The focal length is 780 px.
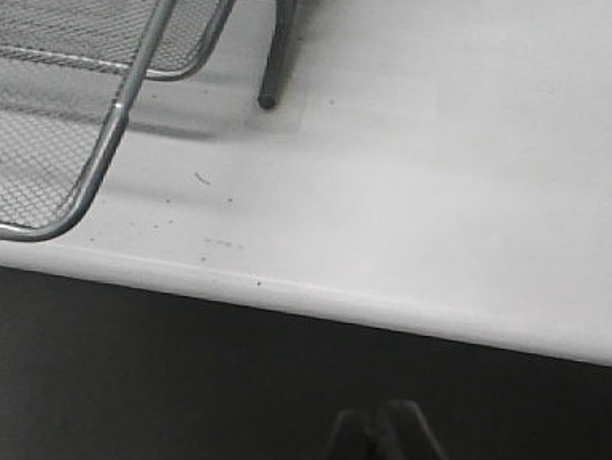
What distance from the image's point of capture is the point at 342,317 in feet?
1.290

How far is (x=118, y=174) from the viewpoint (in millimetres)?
433

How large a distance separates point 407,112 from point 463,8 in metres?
0.091

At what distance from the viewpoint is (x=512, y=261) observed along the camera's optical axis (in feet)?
1.295

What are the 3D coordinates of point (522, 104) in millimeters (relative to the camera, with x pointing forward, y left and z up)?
(448, -125, 73)

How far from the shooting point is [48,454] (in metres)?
1.140

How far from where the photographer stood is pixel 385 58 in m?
0.470

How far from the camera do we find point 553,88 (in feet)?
1.486

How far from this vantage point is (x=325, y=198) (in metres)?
0.420

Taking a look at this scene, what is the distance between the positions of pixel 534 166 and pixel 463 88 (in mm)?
66

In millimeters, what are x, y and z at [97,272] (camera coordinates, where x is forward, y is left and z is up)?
(409, 105, -22)

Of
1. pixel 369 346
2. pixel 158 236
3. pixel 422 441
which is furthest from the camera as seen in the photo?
pixel 369 346

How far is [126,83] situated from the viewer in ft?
1.032

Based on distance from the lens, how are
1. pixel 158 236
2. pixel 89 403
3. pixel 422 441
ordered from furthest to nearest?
1. pixel 89 403
2. pixel 158 236
3. pixel 422 441

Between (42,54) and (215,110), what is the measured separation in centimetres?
9.2

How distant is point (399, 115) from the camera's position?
0.448 meters

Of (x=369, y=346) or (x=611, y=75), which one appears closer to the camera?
(x=611, y=75)

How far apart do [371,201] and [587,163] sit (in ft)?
0.403

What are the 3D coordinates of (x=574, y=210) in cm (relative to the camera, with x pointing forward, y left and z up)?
(40.9, -14.3, 1.0)

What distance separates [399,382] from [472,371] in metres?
0.106

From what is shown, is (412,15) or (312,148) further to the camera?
(412,15)

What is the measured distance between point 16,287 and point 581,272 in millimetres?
892
